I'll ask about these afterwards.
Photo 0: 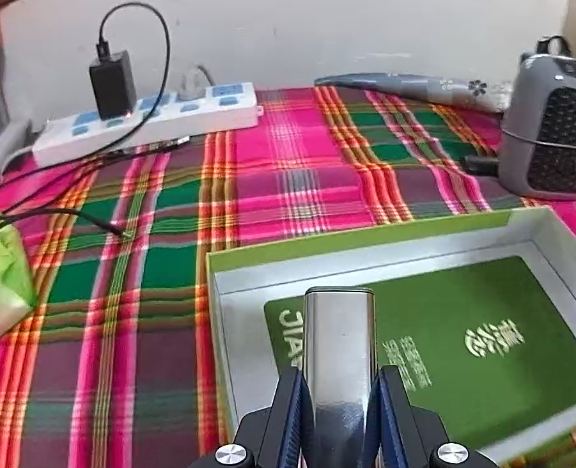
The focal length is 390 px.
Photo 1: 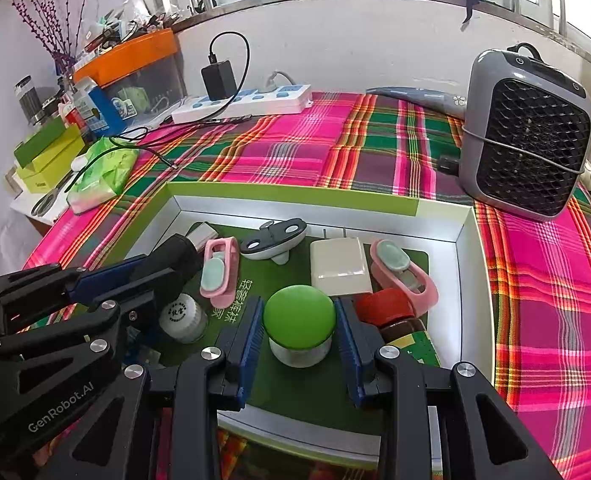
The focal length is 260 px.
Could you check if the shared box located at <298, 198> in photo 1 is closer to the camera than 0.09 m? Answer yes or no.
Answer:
no
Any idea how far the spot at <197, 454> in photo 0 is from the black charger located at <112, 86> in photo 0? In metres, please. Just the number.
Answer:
0.354
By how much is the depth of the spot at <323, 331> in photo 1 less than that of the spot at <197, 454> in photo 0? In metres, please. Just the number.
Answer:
0.055
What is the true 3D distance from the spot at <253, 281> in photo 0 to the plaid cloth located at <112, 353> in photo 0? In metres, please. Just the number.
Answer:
0.095
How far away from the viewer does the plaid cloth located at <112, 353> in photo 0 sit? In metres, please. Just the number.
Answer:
0.206
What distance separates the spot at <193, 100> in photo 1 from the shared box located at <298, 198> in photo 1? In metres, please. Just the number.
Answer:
0.411
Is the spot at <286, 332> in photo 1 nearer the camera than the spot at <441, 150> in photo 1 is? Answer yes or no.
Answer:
yes
